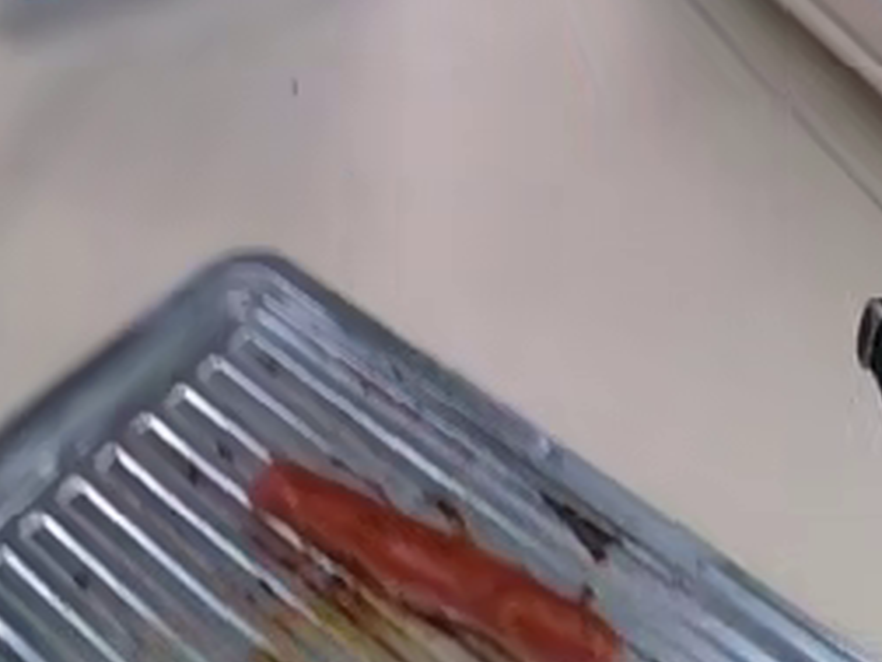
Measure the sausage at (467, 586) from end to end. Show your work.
Actual size: about 9.2 cm
Edge pixels: (252, 486), (617, 656)
Apparent size = sqrt((617 - 252)^2 + (656 - 486)^2) = 403 px
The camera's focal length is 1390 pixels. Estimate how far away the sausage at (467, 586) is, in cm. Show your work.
Depth = focal length * actual size / apparent size = 1390 * 9.2 / 403 = 31.7 cm
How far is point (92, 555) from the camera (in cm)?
32.5
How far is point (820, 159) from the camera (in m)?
0.423
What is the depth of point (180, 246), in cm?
39.5
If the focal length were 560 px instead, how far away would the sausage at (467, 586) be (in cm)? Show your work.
Depth = focal length * actual size / apparent size = 560 * 9.2 / 403 = 12.8 cm
